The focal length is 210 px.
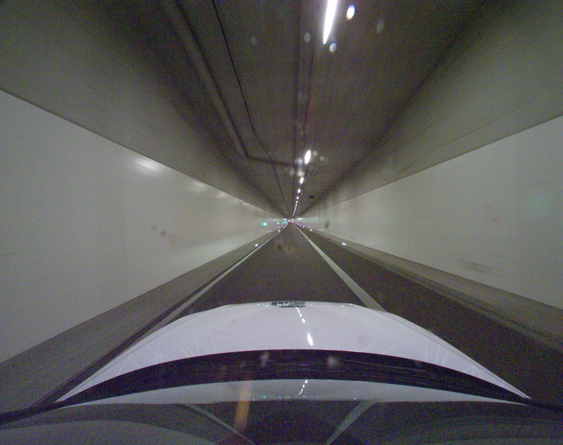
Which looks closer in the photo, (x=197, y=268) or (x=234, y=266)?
(x=197, y=268)

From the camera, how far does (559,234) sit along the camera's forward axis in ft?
11.0

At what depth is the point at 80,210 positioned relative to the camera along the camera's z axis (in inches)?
128

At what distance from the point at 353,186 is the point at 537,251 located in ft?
34.8

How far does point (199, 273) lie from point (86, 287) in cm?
310

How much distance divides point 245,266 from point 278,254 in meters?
2.58

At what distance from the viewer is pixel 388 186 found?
915 centimetres

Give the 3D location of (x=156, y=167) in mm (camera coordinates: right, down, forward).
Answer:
(-3168, -1298, 5192)

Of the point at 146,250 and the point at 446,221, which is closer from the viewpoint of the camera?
the point at 146,250

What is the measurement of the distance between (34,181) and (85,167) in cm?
77

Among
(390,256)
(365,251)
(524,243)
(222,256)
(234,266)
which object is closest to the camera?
(524,243)

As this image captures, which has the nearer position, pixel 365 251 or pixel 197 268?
pixel 197 268

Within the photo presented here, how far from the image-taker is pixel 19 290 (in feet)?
8.17

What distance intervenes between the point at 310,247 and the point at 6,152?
11727 millimetres

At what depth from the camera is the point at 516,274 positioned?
402 cm

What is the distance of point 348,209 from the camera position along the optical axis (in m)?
15.6

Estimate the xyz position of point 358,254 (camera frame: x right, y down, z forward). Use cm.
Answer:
(334, 151, 958)

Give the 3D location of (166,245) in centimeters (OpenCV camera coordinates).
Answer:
(-311, 62, 550)

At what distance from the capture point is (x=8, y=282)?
239 centimetres

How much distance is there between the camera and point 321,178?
56.4ft

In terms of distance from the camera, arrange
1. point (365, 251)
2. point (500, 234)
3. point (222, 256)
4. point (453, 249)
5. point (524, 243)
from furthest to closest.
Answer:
point (365, 251) > point (222, 256) > point (453, 249) > point (500, 234) > point (524, 243)

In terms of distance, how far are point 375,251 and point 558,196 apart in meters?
7.20

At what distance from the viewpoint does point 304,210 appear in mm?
62057
